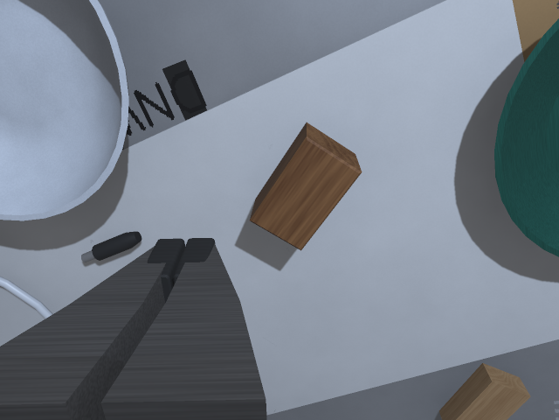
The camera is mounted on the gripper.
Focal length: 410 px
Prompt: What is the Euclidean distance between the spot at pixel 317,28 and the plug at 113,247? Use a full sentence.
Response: The spot at pixel 317,28 and the plug at 113,247 are 16.4cm apart.

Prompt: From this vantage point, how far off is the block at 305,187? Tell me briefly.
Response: The block at 305,187 sits 19.3cm from the camera.

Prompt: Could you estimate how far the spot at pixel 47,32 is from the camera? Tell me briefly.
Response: The scene depth at the spot at pixel 47,32 is 19.4cm.

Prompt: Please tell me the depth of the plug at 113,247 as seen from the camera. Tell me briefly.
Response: The depth of the plug at 113,247 is 23.8cm.

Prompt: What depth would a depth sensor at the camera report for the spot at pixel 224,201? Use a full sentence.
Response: The distance between the lens and the spot at pixel 224,201 is 23.2cm.

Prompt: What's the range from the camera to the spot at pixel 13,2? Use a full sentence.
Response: As far as I can tell, the spot at pixel 13,2 is 19.0cm from the camera.

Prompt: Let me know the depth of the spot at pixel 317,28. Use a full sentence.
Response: In camera coordinates, the spot at pixel 317,28 has a depth of 19.3cm.

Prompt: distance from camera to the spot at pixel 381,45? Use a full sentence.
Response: The spot at pixel 381,45 appears at a camera distance of 19.2cm.

